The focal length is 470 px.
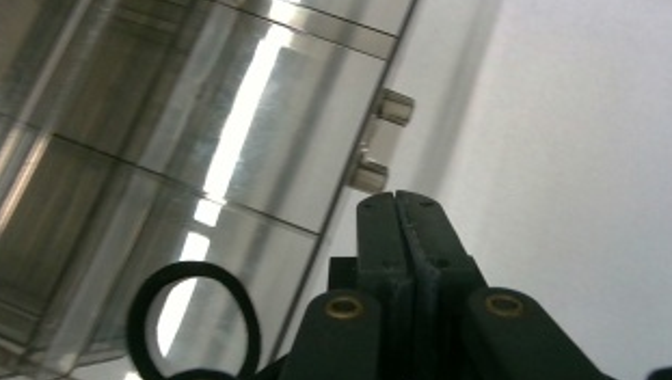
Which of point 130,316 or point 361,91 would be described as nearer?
point 130,316

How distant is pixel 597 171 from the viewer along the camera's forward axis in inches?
8.57

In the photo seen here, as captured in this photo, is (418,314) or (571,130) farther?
(571,130)

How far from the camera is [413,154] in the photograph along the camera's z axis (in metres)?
0.232

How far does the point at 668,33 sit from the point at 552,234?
0.122 metres

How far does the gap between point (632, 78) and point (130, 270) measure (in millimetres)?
258

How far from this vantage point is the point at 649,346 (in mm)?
197

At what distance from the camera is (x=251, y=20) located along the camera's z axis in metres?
0.249

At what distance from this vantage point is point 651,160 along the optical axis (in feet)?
0.708

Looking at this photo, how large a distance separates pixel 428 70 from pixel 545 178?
8.0 cm

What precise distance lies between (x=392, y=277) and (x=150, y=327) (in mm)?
185

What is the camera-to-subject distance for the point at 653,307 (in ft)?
0.658

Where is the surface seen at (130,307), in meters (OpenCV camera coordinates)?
(-0.094, 0.054, 0.219)

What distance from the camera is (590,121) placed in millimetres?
224

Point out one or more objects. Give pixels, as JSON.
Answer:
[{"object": "cabinet", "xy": [169, 102]}]

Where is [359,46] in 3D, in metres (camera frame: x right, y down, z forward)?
(0.013, -0.076, 0.250)

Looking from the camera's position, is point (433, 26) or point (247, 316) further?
point (433, 26)

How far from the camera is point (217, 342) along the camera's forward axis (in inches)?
8.72
